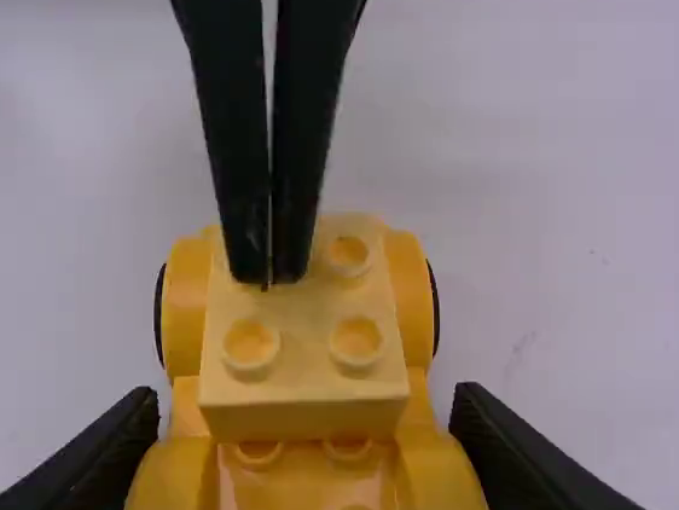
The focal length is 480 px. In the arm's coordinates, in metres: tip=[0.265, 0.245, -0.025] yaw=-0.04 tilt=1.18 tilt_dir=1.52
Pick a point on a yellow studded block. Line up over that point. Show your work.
Yellow studded block: at (302, 364)
Where the gripper would land: (311, 413)
Offset right in the picture: about -0.002 m
Offset up in the picture: about -0.002 m
Picture right, in the arm's axes = (cos(yaw), sin(yaw)) = (cos(-0.04), sin(-0.04)) = (0.999, -0.040)
Picture up, in the arm's axes = (-sin(yaw), cos(yaw)) = (0.040, 0.999)
Move = offset right * picture right + offset up * picture up = -0.002 * (0.999, -0.040) + (-0.002) * (0.040, 0.999) = (-0.002, -0.002) m
Target = tip + move = (0.265, 0.245) + (-0.002, -0.002) = (0.263, 0.243) m
Length of the move = sqrt((-0.002)^2 + (-0.002)^2) = 0.003 m
Lined up already (within 0.02 m)? 0.003 < 0.02, so yes
